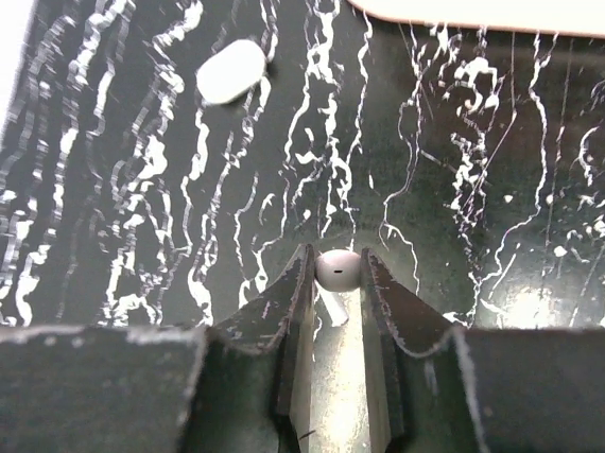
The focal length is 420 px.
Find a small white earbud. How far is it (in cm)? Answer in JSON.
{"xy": [338, 267], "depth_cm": 14.8}
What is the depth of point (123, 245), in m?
0.40
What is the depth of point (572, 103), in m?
0.29
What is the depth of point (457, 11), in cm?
30.1
